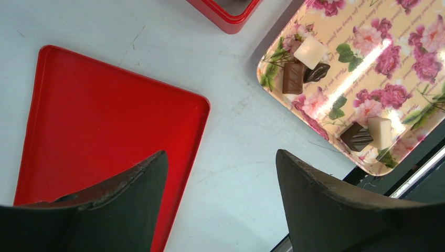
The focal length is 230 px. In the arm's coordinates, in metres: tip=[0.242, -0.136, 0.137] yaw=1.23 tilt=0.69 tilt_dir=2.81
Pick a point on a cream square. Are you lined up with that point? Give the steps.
Cream square: at (311, 51)
Where the gripper would land if lowered straight down: (222, 120)
Error right in the picture ~ 0.096 m
Error up in the picture ~ 0.079 m
Picture right, in the arm's axes = (cos(yaw), sin(yaw)) = (cos(1.23), sin(1.23)) = (0.334, 0.942)
Picture up, in the arm's axes = (-sin(yaw), cos(yaw)) = (-0.942, 0.334)
Move = error right * picture right + error up * picture up = 0.096 * (0.334, 0.942) + 0.079 * (-0.942, 0.334) = (-0.042, 0.117) m
Goal = tip + move = (0.242, -0.136) + (-0.042, 0.117) = (0.200, -0.019) m
Length of the move = sqrt((-0.042)**2 + 0.117**2) = 0.124 m
Lined up (within 0.02 m)? 0.124 >= 0.02, so no
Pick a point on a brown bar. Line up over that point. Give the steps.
Brown bar: at (293, 77)
Where the gripper would land if lowered straight down: (222, 120)
Error right in the picture ~ 0.078 m
Error up in the picture ~ 0.051 m
Picture right, in the arm's axes = (cos(yaw), sin(yaw)) = (cos(1.23), sin(1.23)) = (0.334, 0.942)
Picture up, in the arm's axes = (-sin(yaw), cos(yaw)) = (-0.942, 0.334)
Move = error right * picture right + error up * picture up = 0.078 * (0.334, 0.942) + 0.051 * (-0.942, 0.334) = (-0.022, 0.091) m
Goal = tip + move = (0.242, -0.136) + (-0.022, 0.091) = (0.220, -0.045) m
Length of the move = sqrt((-0.022)**2 + 0.091**2) = 0.094 m
Lined up before moving (within 0.02 m)? 0.094 >= 0.02, so no
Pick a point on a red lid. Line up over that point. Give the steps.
Red lid: at (105, 121)
Where the gripper would land if lowered straight down: (222, 120)
Error right in the picture ~ -0.144 m
Error up in the picture ~ 0.000 m
Picture right, in the arm's axes = (cos(yaw), sin(yaw)) = (cos(1.23), sin(1.23)) = (0.334, 0.942)
Picture up, in the arm's axes = (-sin(yaw), cos(yaw)) = (-0.942, 0.334)
Move = error right * picture right + error up * picture up = -0.144 * (0.334, 0.942) + 0.000 * (-0.942, 0.334) = (-0.048, -0.136) m
Goal = tip + move = (0.242, -0.136) + (-0.048, -0.136) = (0.194, -0.272) m
Length of the move = sqrt((-0.048)**2 + (-0.136)**2) = 0.144 m
Lined up before moving (within 0.02 m)? 0.144 >= 0.02, so no
